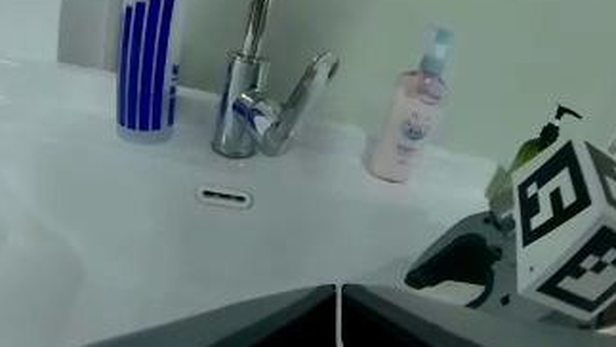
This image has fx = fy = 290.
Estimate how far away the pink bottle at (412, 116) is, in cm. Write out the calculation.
True span ~ 19.0 cm
Edge pixels: (389, 179), (445, 29)
Span in pixels = sqrt((445 - 389)**2 + (179 - 29)**2) = 160 px
Distance = focal length * true span / span in pixels = 290 * 19.0 / 160 = 34.4 cm
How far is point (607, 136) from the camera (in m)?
0.733
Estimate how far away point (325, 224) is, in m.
0.302
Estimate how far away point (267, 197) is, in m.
0.280
